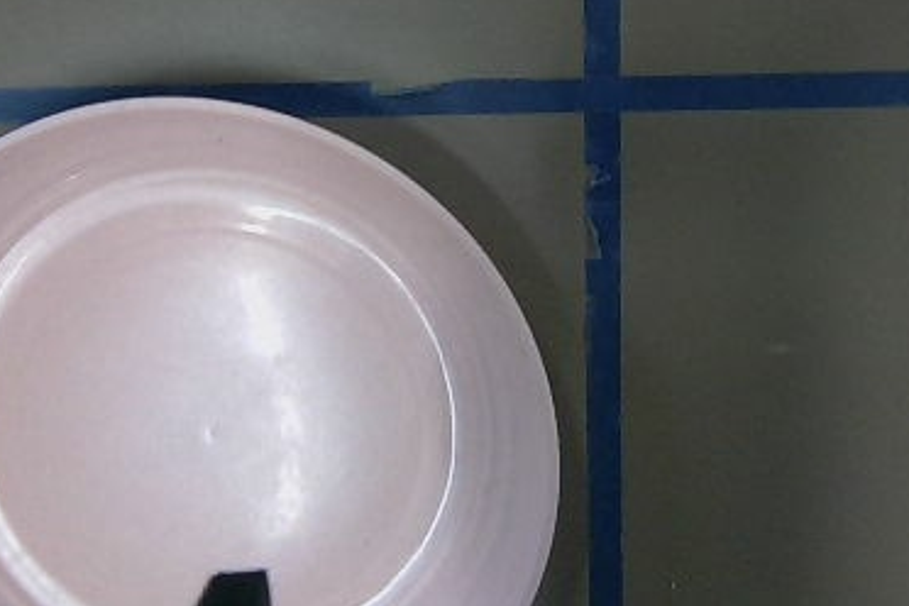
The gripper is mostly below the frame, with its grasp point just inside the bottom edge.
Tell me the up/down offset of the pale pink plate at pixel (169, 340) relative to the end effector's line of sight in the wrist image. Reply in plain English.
Shift 0.4 centimeters up to line up.
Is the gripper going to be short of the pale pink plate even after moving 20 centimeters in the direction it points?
no
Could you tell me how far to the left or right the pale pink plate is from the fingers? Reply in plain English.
That's 10.3 centimeters left.
